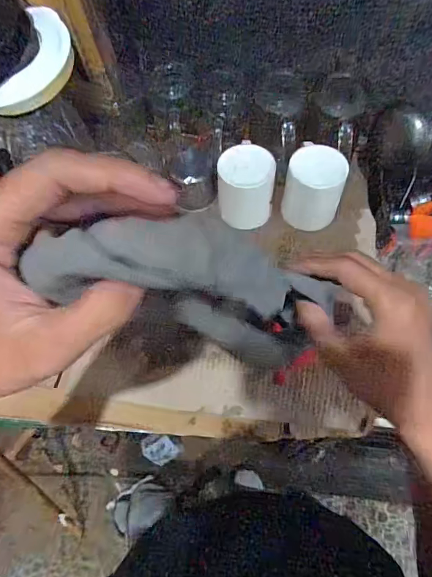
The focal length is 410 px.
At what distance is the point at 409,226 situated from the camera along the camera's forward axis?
0.639 m

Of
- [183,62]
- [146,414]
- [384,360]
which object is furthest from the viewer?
[183,62]

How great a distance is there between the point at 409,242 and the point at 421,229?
0.087 ft

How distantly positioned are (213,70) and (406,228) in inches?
14.81

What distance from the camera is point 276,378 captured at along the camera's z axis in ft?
1.554

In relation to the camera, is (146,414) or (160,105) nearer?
(146,414)

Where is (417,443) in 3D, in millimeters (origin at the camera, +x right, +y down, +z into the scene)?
(138, 106, 277)

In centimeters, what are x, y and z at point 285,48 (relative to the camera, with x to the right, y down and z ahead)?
(9.1, -31.6, 53.4)

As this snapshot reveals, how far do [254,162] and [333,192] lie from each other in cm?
11.0

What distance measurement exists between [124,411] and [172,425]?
0.060 meters

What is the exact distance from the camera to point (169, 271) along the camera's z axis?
0.614ft

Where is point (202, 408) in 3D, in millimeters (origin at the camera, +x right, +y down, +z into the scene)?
(-16, 144, 487)

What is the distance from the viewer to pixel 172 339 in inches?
19.53

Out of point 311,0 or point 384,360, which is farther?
point 311,0

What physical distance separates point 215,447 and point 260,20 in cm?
54.4

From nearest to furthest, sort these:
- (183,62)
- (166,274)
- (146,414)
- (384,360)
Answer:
(166,274) < (384,360) < (146,414) < (183,62)

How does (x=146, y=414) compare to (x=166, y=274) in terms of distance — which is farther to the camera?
(x=146, y=414)

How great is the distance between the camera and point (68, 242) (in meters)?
0.174

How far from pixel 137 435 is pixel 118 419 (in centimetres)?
3.0

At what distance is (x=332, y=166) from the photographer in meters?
0.518

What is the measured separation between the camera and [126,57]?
0.537 metres

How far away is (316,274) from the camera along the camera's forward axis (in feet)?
0.991

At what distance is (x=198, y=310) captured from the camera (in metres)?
0.496
